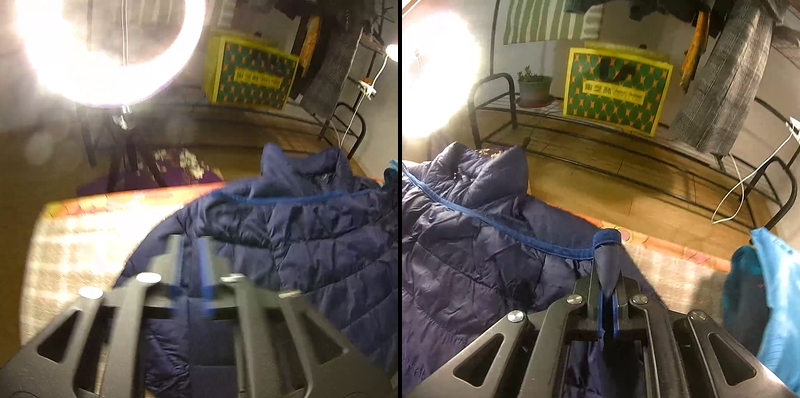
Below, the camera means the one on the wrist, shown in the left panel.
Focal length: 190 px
- Along the camera's optical axis, how much farther is the spot at pixel (183, 133) than the navy quilted puffer jacket at pixel (327, 239)?
Options: 68.5 cm | 140.6 cm
- 68.5 cm
- What's the distance from my viewpoint to the tripod at pixel (115, 55)?
Options: 11.6 cm | 16.9 cm
- 16.9 cm
- Depth of the spot at pixel (117, 218) from the viewer?
Options: 30.8 cm | 21.4 cm
- 21.4 cm
- Given 69 cm, is the spot at pixel (256, 129) nearer the camera than that?
Options: Yes | No
- No
- Which is nearer to the camera, would you say: the spot at pixel (93, 66) or the spot at pixel (190, 69)?
Options: the spot at pixel (190, 69) | the spot at pixel (93, 66)
- the spot at pixel (93, 66)
